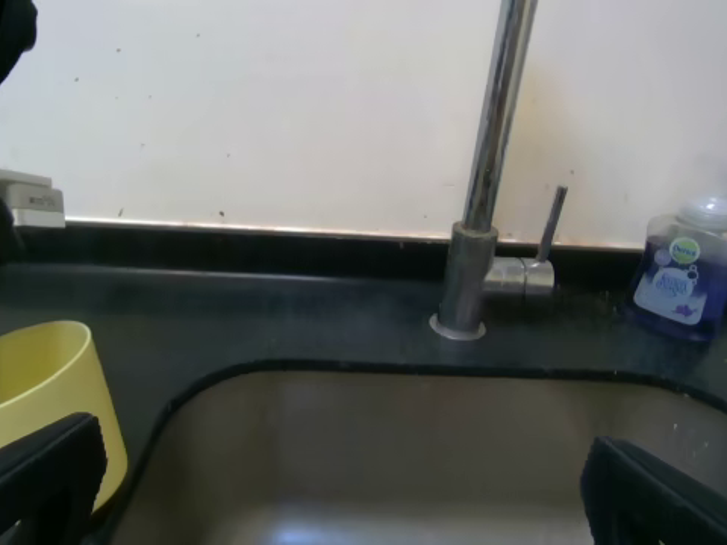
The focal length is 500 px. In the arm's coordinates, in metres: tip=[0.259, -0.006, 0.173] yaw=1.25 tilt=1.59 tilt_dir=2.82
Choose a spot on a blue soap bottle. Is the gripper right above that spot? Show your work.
Blue soap bottle: at (692, 273)
Where the gripper would land: below the image
Error right in the image ≈ 0.301 m
Error up in the image ≈ 0.315 m
Image right, in the arm's axes = (cos(yaw), sin(yaw)) = (cos(1.25), sin(1.25)) = (0.315, 0.949)
Image up, in the arm's axes = (-sin(yaw), cos(yaw)) = (-0.949, 0.315)
Move = error right × image right + error up × image up = 0.301 × (0.315, 0.949) + 0.315 × (-0.949, 0.315) = (-0.204, 0.385) m
New position = tip + move = (0.259, -0.006) + (-0.204, 0.385) = (0.055, 0.379) m
Length of the move = √((-0.204)² + 0.385²) = 0.436 m
Lined up (within 0.02 m)? 0.436 ≥ 0.02, so no
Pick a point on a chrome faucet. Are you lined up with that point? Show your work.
Chrome faucet: at (494, 167)
Where the gripper would land: below the image
Error right in the image ≈ 0.109 m
Error up in the image ≈ 0.299 m
Image right, in the arm's axes = (cos(yaw), sin(yaw)) = (cos(1.25), sin(1.25)) = (0.315, 0.949)
Image up, in the arm's axes = (-sin(yaw), cos(yaw)) = (-0.949, 0.315)
Move = error right × image right + error up × image up = 0.109 × (0.315, 0.949) + 0.299 × (-0.949, 0.315) = (-0.249, 0.198) m
New position = tip + move = (0.259, -0.006) + (-0.249, 0.198) = (0.010, 0.192) m
Length of the move = √((-0.249)² + 0.198²) = 0.318 m
Lined up (within 0.02 m)? 0.318 ≥ 0.02, so no
